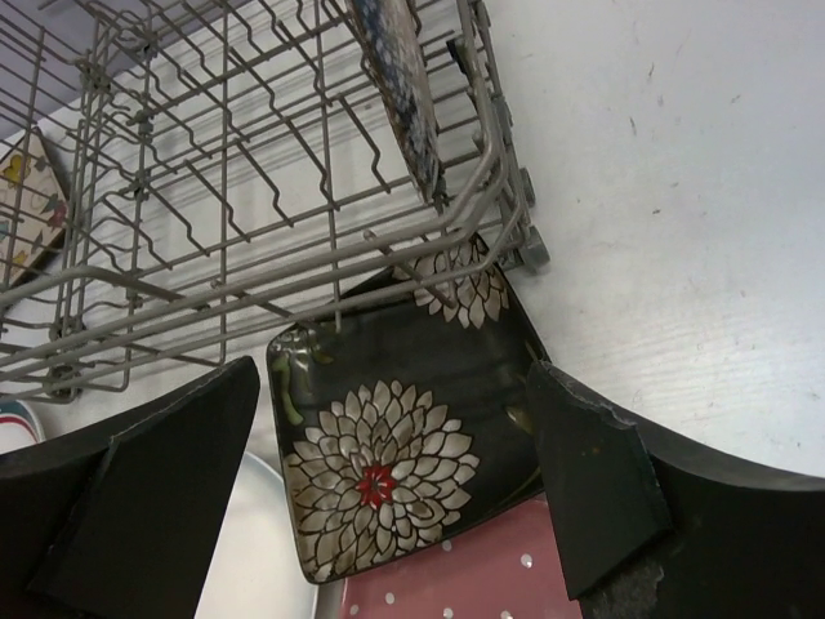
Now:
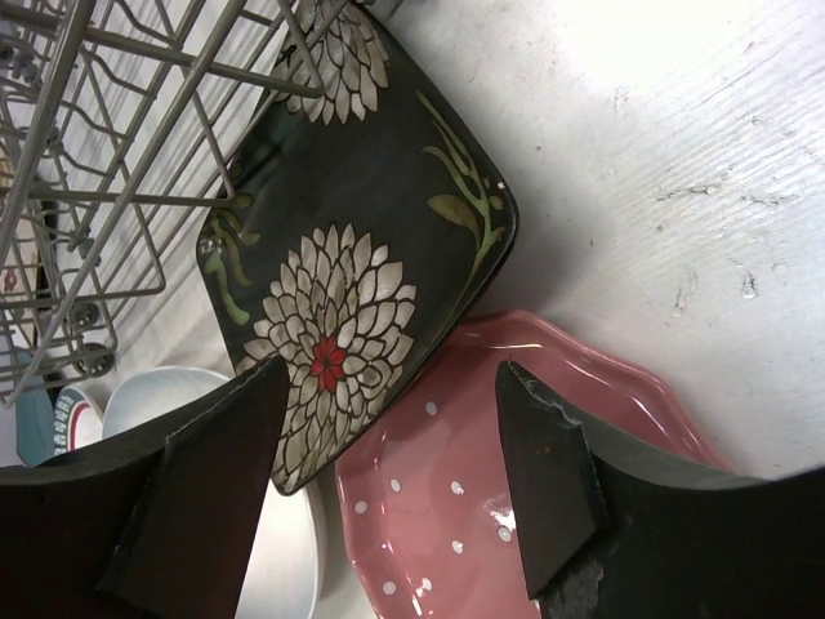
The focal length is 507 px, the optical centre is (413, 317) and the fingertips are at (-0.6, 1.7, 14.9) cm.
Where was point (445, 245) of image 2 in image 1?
[513, 442]
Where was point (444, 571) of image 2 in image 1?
out of view
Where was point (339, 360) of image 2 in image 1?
[389, 487]
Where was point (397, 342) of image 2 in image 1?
[453, 492]
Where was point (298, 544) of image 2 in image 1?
out of view
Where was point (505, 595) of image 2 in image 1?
out of view
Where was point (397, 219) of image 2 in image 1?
[475, 407]
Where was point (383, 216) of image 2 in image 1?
[463, 399]
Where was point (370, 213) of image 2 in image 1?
[452, 392]
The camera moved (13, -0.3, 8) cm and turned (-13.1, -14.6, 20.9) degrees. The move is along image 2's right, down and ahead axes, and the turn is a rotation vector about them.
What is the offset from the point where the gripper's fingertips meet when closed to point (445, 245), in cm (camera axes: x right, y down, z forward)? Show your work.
Same point in image 1: (513, 442)
Lens distortion: small
Corrected for the turn = (513, 442) rotated by (13.1, 14.6, -20.9) degrees = (672, 260)
Parallax in x = 672 - 445 = 227 px
Pixels from centre = 672 - 413 = 259 px
Depth = (focal length * move right - pixels from centre * move ahead) / parallax = (507 * 13 - 259 * 8) / 227 = (6591 - 2072) / 227 = 4519 / 227 = 19.9 cm
Right of the camera = (x - centre x) * depth / focal length = (445 - 413) * 19.9 / 507 = 1.3 cm
Down from the camera = (y - centre y) * depth / focal length = (245 - 317) * 19.9 / 507 = -2.8 cm
Offset = (right, down, depth) - fingertips = (1.3, -2.8, 19.9) - (-0.6, 1.7, 14.9) = (1.9, -4.5, 5.0) cm
Between the fingers? no
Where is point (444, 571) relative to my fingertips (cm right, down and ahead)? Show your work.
Same point in image 1: out of view, so can't triangulate
Depth ~ 24.7 cm
Right of the camera = (x - centre x) * depth / focal length = (444 - 413) * 24.7 / 507 = 1.5 cm
Down from the camera = (y - centre y) * depth / focal length = (571 - 317) * 24.7 / 507 = 12.4 cm
Offset = (right, down, depth) - fingertips = (1.5, 12.4, 24.7) - (-0.6, 1.7, 14.9) = (2.1, 10.7, 9.8) cm
Between the fingers? no
